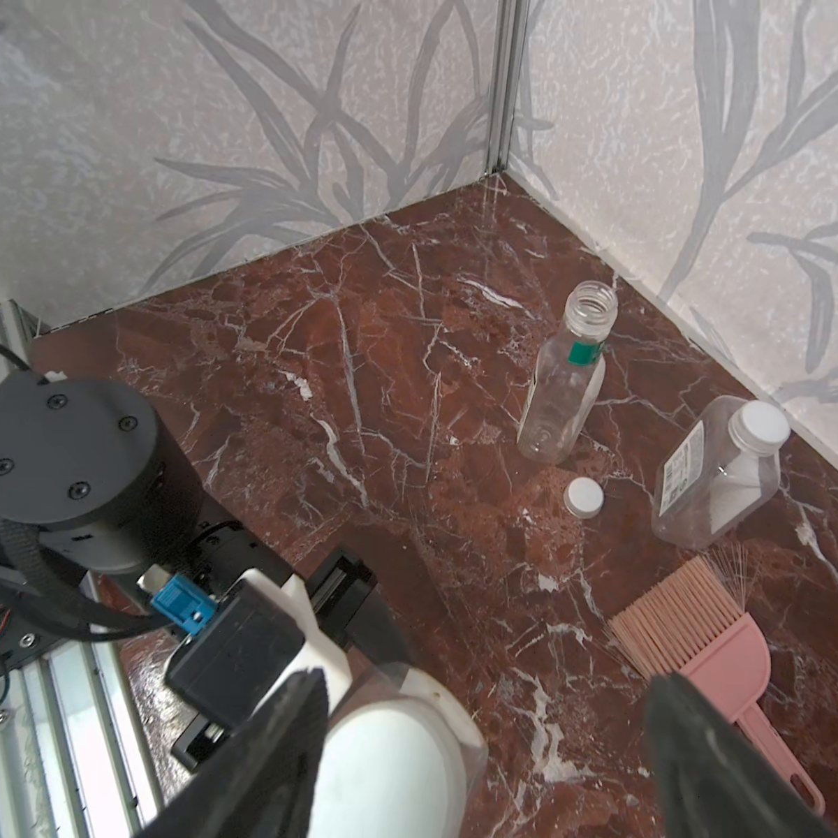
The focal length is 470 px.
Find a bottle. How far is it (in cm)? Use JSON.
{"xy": [570, 364], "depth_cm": 40.8}
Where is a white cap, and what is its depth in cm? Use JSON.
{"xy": [757, 426], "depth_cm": 37.5}
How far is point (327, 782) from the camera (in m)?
0.12
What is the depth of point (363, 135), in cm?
69.2
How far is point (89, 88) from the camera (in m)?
0.49
